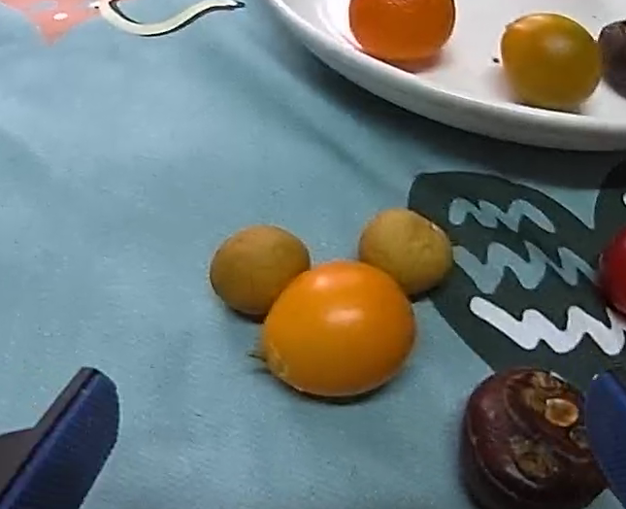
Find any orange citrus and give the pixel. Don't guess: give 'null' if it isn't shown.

(340, 326)

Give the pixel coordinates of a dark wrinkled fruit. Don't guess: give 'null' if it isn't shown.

(530, 446)

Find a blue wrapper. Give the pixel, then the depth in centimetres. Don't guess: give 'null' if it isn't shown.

null

